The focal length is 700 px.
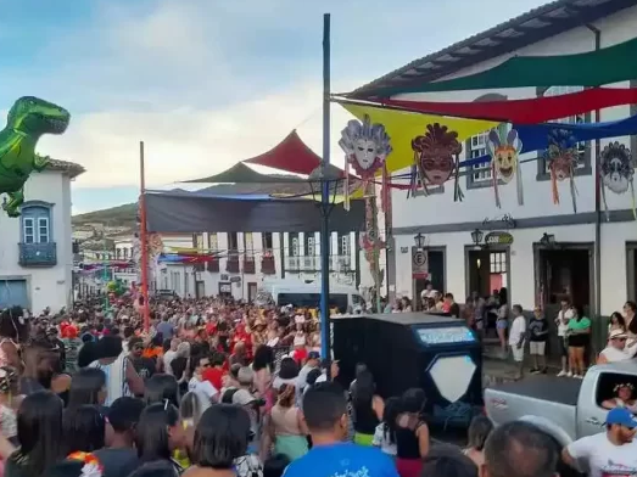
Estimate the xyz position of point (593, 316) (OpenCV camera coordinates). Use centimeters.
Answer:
(582, 166, 1491)

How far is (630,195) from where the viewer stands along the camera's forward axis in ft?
45.9

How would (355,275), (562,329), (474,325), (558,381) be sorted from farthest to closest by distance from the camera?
(355,275)
(474,325)
(562,329)
(558,381)

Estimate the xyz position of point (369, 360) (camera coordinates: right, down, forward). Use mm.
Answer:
(780, 1875, 10724)

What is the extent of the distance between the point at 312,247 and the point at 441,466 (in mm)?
33375

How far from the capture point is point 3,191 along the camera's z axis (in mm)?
6079

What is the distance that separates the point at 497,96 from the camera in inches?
636

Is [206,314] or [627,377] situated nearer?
[627,377]

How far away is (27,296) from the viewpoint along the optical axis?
3201 centimetres

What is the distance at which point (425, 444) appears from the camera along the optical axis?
4817mm

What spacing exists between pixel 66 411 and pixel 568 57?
6.02 m

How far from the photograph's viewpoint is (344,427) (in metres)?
3.41

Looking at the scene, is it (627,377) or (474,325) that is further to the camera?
(474,325)

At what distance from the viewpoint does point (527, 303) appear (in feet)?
55.0

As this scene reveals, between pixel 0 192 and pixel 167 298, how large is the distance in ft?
90.3

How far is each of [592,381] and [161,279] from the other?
52710 millimetres

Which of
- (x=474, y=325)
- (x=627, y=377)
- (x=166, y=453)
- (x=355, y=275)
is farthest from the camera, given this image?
(x=355, y=275)

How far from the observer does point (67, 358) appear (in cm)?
1155

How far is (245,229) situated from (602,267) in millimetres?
7499

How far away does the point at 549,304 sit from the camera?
53.5ft

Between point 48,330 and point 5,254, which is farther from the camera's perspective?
point 5,254

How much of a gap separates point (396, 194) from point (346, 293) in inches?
236

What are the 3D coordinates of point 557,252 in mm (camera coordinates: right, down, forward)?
(5550, 327, 16396)
